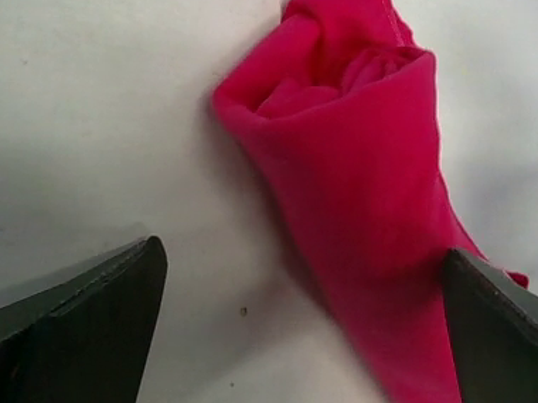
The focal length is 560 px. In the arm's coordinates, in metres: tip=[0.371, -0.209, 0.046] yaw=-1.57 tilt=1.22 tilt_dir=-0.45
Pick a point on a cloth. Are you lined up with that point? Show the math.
Cloth: at (330, 103)
Spot straight below the gripper: (218, 257)
Error right in the image: about -0.007 m, after correcting for the viewing angle (in raw pixels, the point is right of the landing spot)
Error up in the image: about 0.038 m
Image right, in the arm's axes = (cos(yaw), sin(yaw)) = (cos(-1.57), sin(-1.57)) = (0.001, -1.000)
Image up, in the arm's axes = (-sin(yaw), cos(yaw)) = (1.000, 0.001)
Move = error right * image right + error up * image up = -0.007 * (0.001, -1.000) + 0.038 * (1.000, 0.001) = (0.038, 0.007) m
New position = tip + move = (0.371, -0.209) + (0.038, 0.007) = (0.409, -0.202) m
Distance to move = sqrt(0.038^2 + 0.007^2) = 0.039 m
Lined up (within 0.02 m)? 0.039 >= 0.02, so no
